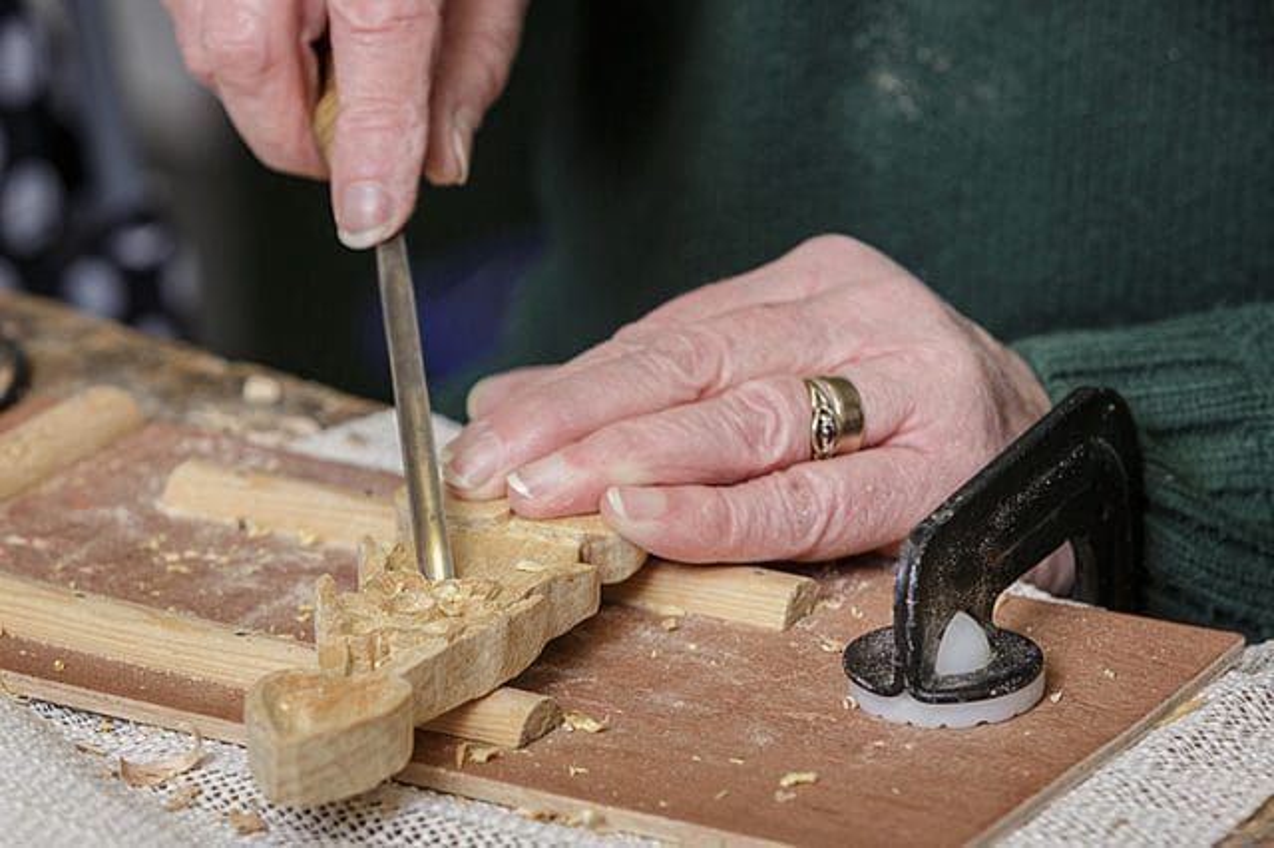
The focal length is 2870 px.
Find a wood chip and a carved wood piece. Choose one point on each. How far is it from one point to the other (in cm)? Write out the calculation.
Wood chip: pixel (162, 765), depth ≈ 66.9 cm
Carved wood piece: pixel (409, 653), depth ≈ 65.2 cm
Offset in the image plane ≈ 6.5 cm
Depth offset = 66.9 - 65.2 = 1.7 cm
Distance = sqrt(offset in the image plane^2 + depth offset^2) = sqrt(6.5^2 + 1.7^2) = 6.7 cm
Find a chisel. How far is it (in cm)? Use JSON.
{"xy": [403, 377], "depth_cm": 75.3}
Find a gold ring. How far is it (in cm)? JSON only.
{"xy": [833, 417], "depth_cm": 77.9}
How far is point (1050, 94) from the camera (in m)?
0.963
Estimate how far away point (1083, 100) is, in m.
0.961
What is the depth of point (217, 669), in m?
0.699
